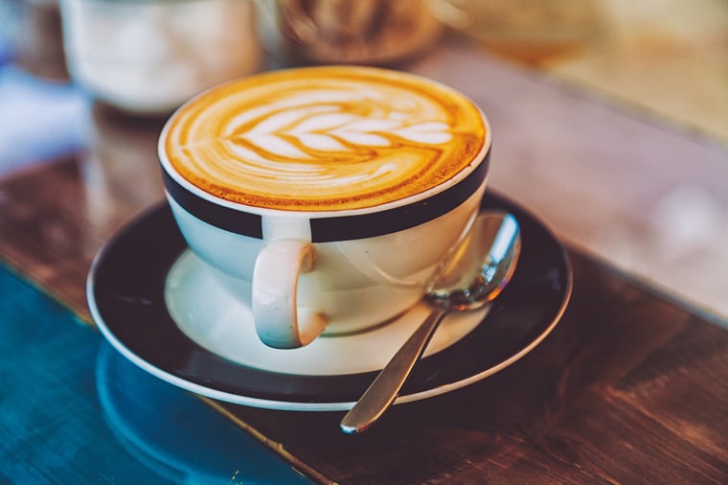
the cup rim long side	10 centimeters
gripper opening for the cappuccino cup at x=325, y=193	9 centimeters
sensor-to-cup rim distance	34 centimeters
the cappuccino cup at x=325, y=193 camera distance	35 centimeters
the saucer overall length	14 centimeters
